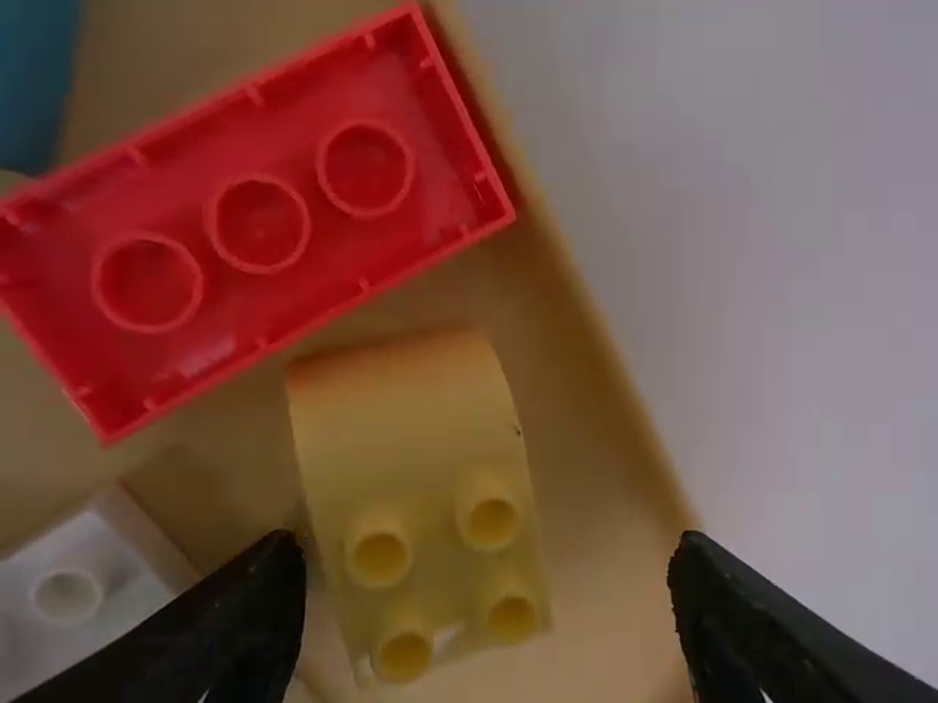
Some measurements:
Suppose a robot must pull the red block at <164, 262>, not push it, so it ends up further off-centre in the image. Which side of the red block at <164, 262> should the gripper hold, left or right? Left
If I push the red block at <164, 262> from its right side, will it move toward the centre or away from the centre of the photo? Away from the centre
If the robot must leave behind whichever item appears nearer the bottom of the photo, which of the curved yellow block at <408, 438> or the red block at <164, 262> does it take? The red block
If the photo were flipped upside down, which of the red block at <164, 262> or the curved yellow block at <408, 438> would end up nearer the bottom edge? The red block
